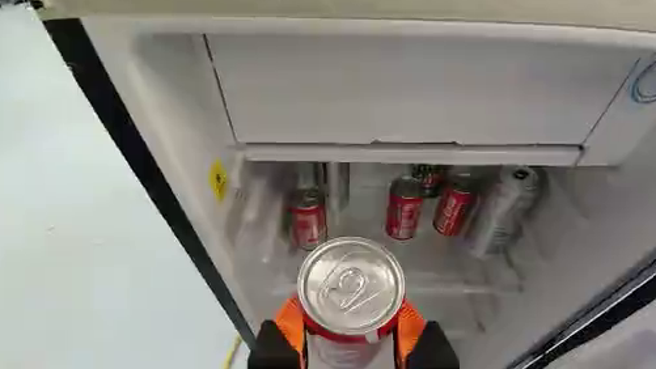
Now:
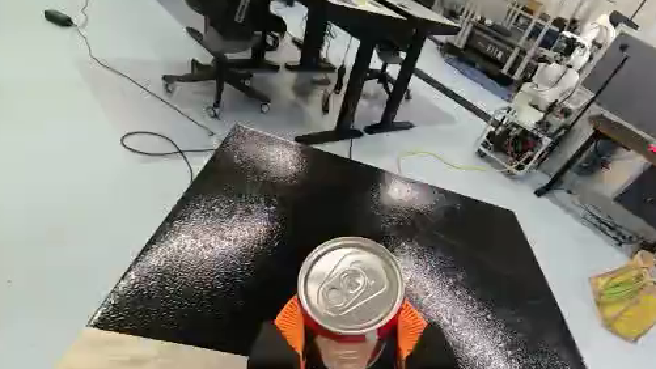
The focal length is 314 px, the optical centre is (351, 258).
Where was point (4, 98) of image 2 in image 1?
[48, 105]
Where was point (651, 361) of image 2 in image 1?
out of view
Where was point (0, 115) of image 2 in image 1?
[48, 118]
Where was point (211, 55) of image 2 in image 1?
hidden
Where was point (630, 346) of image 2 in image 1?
out of view
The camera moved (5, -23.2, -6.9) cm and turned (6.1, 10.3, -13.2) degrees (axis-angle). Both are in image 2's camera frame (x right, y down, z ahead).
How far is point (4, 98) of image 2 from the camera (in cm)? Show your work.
Same point in image 1: (48, 105)
Lens distortion: too large to triangulate
Depth ≈ 145.5 cm
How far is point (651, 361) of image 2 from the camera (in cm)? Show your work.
Same point in image 1: out of view, so can't triangulate
Depth ≈ 168.5 cm
